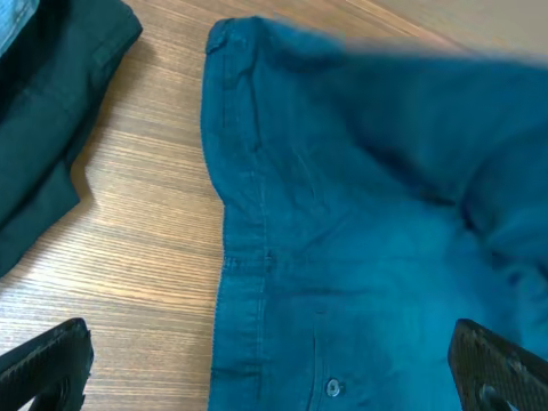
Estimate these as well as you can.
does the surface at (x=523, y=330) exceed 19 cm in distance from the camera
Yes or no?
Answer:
yes
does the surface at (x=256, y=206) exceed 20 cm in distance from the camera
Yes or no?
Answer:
yes
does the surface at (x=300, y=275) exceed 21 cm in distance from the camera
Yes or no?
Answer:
yes
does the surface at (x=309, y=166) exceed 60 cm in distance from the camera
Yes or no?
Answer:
no
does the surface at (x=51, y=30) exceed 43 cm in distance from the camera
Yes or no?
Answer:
no
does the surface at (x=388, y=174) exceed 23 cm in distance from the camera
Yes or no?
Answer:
yes
